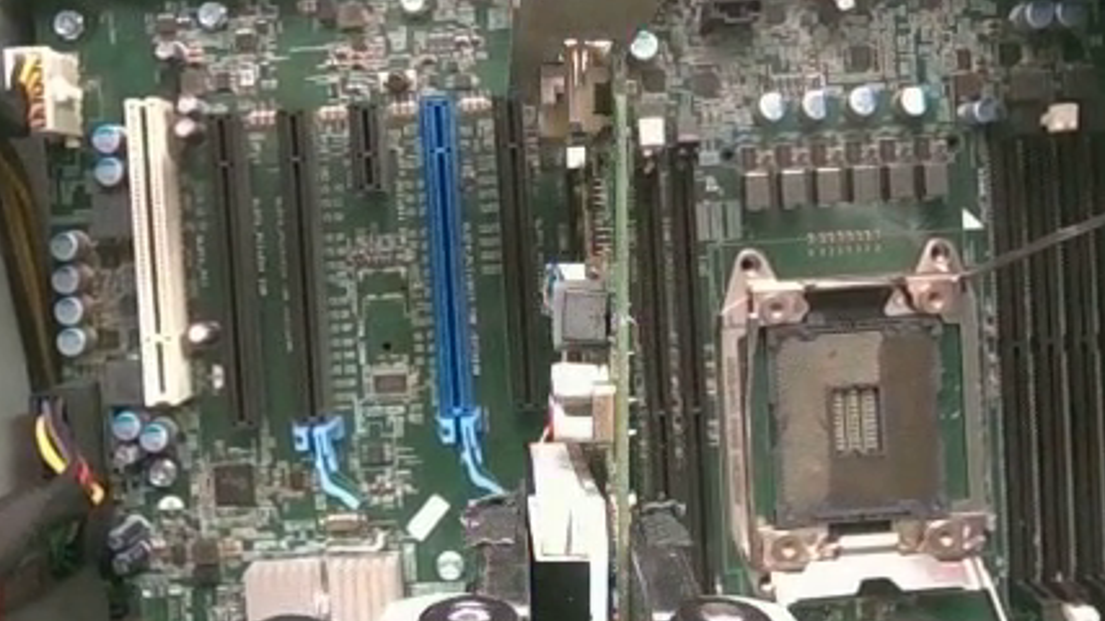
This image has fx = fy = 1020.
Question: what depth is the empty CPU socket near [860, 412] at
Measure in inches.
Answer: 11.8 inches.

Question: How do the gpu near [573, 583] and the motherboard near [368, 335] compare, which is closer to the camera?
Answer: The gpu.

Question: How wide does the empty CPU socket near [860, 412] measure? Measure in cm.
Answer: 5.1 centimeters.

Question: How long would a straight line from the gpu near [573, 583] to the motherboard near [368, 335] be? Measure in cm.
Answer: 17.6 centimeters.

